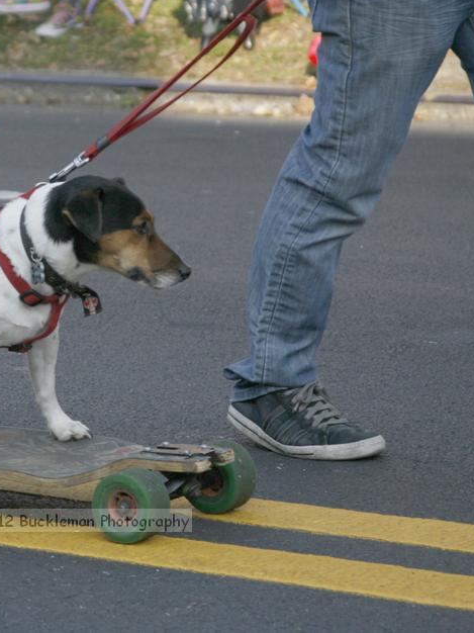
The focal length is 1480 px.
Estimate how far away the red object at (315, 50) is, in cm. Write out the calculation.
Opposite edges: (316, 33), (311, 65)
Actual size ≈ 23.7 cm
Size in the image = √((316 - 311)² + (65 - 33)²) = 32 px
Distance from the camera = focal length × actual size / size in the image = 1480 × 23.7 / 32 = 1096.1 cm
